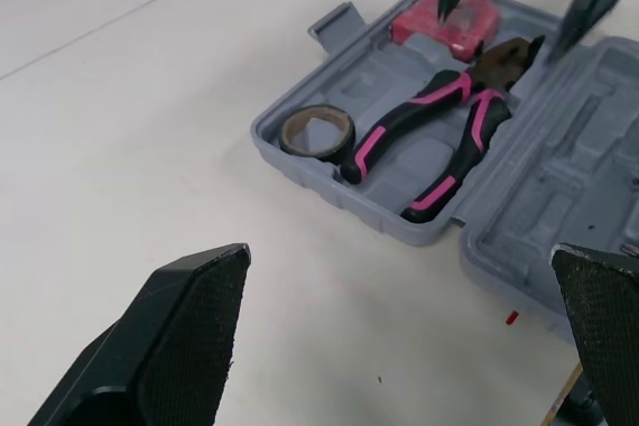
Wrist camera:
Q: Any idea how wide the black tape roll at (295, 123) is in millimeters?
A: ~43 millimetres
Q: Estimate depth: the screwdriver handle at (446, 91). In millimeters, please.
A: ~254 millimetres
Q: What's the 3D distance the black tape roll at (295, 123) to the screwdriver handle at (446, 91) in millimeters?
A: ~90 millimetres
